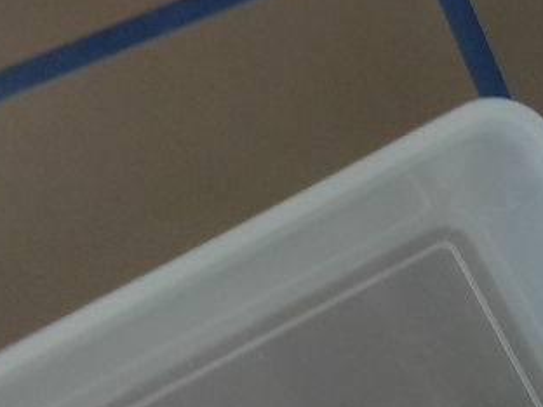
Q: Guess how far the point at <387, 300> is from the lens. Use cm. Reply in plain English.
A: The camera is 26.6 centimetres from the point at <387, 300>.
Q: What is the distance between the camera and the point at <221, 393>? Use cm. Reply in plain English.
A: 26.7 centimetres from the camera.
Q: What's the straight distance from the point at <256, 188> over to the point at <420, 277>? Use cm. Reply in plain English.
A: The distance is about 6.3 centimetres.
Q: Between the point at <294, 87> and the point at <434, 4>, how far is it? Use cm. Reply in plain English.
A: Roughly 5.6 centimetres in a straight line.
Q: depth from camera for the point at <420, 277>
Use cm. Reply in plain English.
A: The camera is 26.6 centimetres from the point at <420, 277>.
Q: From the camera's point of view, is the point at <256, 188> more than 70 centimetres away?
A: no
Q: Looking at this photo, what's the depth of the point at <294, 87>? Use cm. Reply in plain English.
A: 28.4 centimetres or so.
